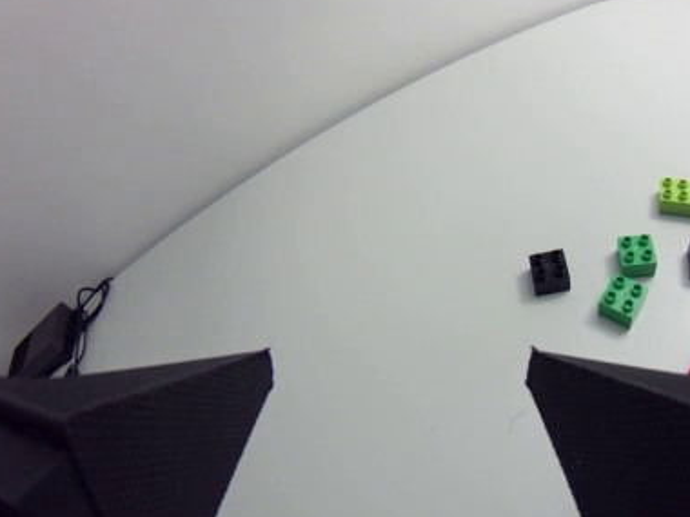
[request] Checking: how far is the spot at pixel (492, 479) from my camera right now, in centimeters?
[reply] That's 25.0 cm.
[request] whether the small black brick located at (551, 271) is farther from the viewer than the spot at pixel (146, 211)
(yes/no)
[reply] No
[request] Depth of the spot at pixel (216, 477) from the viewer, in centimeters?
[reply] 8.6 cm from the camera.
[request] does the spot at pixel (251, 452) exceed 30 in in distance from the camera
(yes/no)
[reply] No
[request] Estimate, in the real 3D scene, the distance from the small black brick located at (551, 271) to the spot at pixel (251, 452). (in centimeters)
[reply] approx 31.9 cm
